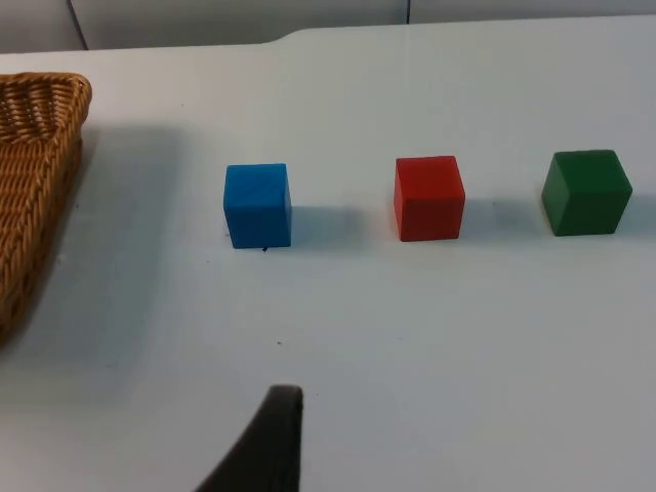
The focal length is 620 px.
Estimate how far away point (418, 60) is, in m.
0.698
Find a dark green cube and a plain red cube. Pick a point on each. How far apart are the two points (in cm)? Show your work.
Dark green cube: pixel (584, 191), depth ~ 48.8 cm
Plain red cube: pixel (429, 198), depth ~ 49.1 cm
Difference in the image plane ~ 11.9 cm
Depth difference = 49.1 - 48.8 = 0.3 cm
Straight-line distance = sqrt(difference in the image plane**2 + depth difference**2) = sqrt(11.9**2 + 0.3**2) = 11.9 cm
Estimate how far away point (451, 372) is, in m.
0.442
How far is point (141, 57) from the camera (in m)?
0.731
